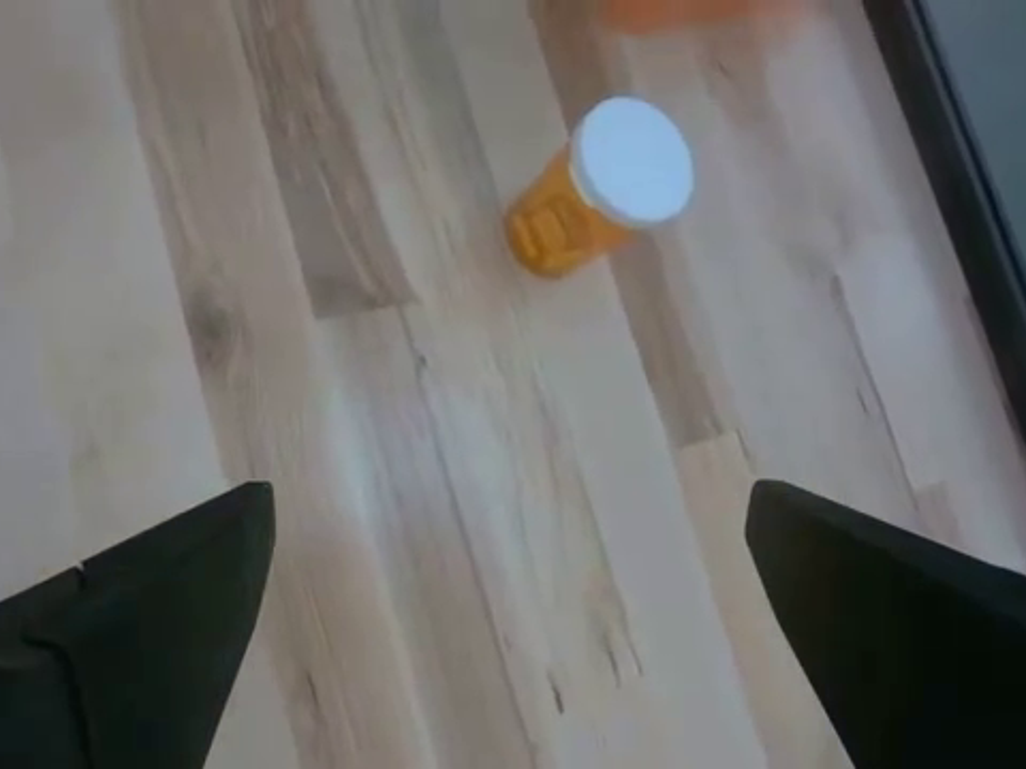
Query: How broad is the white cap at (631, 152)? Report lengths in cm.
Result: 4.5 cm.
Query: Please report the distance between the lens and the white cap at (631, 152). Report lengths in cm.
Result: 23.1 cm.
